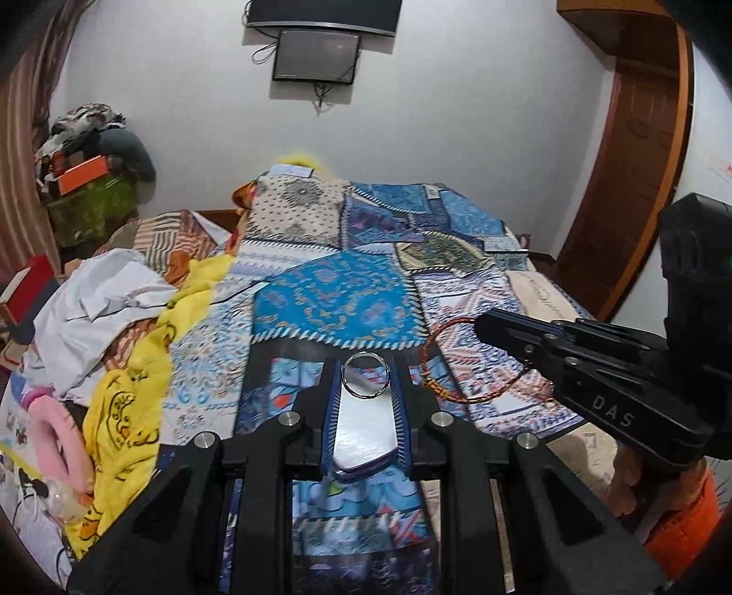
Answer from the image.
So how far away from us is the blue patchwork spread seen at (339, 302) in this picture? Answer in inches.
15 inches
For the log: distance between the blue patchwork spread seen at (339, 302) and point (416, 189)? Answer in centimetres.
69 centimetres
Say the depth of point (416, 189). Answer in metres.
0.92 metres
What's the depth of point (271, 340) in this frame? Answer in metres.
0.30 metres
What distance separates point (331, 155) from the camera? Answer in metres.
1.38 metres
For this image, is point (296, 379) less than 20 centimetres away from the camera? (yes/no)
No
